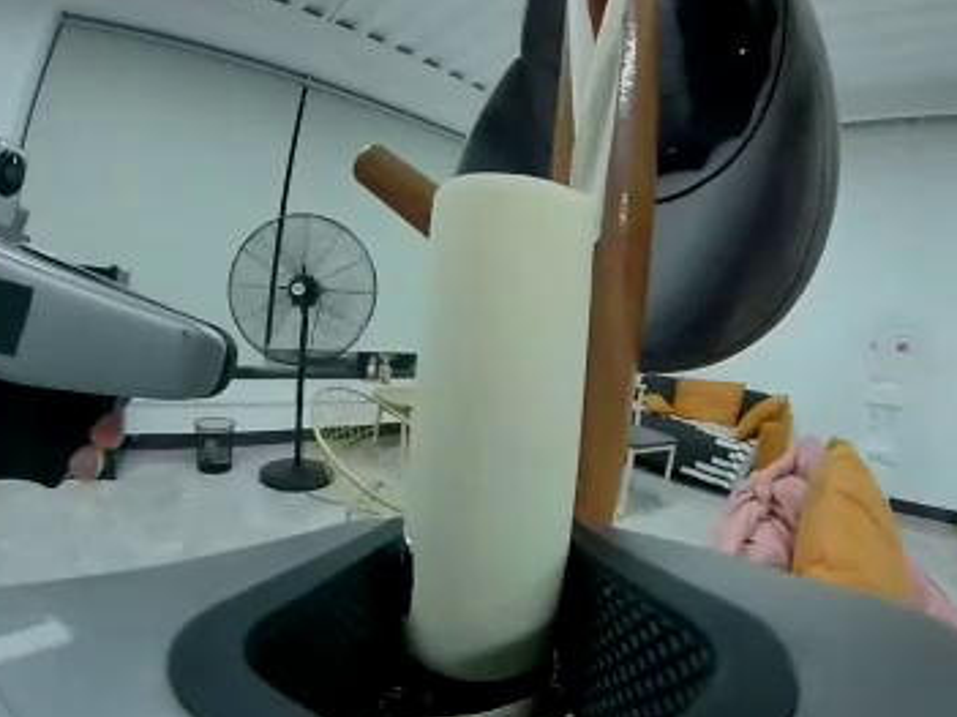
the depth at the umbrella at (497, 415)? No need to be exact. Approximately 0.08 meters.
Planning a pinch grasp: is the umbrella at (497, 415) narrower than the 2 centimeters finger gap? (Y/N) N
